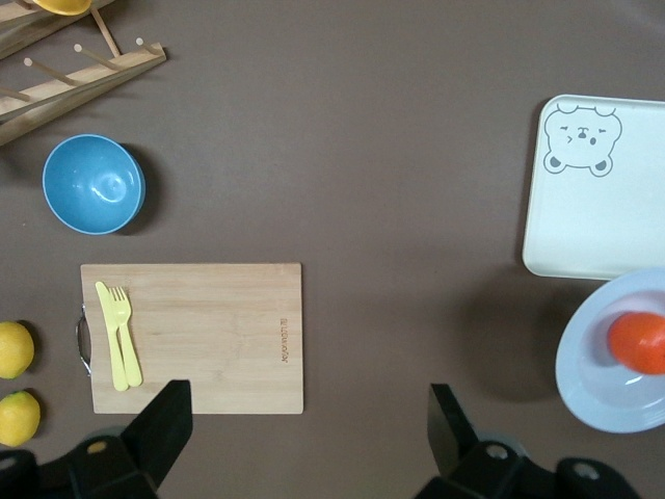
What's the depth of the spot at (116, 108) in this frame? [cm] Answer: ~58.0 centimetres
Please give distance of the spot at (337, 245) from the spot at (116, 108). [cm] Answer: ~37.8 centimetres
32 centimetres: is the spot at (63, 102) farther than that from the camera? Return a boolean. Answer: True
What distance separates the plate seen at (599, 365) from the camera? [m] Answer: ~0.584 metres
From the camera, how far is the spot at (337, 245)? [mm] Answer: ~610 millimetres
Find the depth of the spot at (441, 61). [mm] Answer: ~578 millimetres
